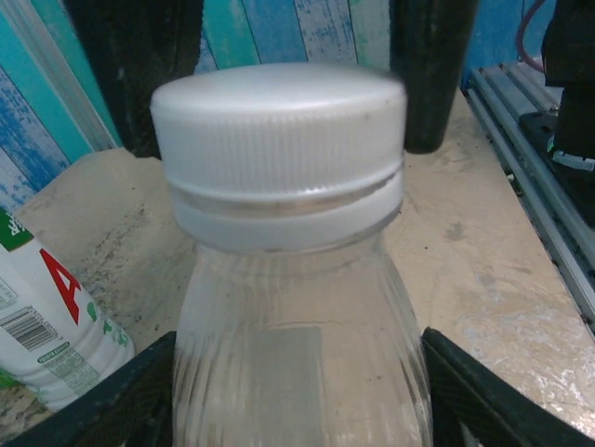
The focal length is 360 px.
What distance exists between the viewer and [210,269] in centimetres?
6.4

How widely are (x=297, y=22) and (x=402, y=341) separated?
2.011ft

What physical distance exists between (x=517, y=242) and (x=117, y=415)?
29.8cm

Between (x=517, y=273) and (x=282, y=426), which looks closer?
(x=282, y=426)

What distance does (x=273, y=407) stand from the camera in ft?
0.202

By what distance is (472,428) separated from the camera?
0.067m

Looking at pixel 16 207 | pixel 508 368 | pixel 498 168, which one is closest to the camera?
pixel 508 368

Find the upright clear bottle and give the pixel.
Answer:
(297,308)

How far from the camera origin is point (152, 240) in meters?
0.414

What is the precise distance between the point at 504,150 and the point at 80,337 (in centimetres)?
44.5

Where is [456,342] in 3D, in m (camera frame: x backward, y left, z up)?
(-0.231, -0.100, -0.075)

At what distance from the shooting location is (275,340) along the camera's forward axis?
0.062 m

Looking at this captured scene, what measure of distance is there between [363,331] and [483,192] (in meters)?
0.321

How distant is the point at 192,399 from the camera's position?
0.221 feet

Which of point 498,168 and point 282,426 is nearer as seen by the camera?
point 282,426

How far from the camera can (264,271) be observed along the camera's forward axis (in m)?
0.061

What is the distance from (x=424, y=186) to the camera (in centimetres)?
36.7

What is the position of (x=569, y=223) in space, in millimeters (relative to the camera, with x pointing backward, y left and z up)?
(-288, -217, 1)
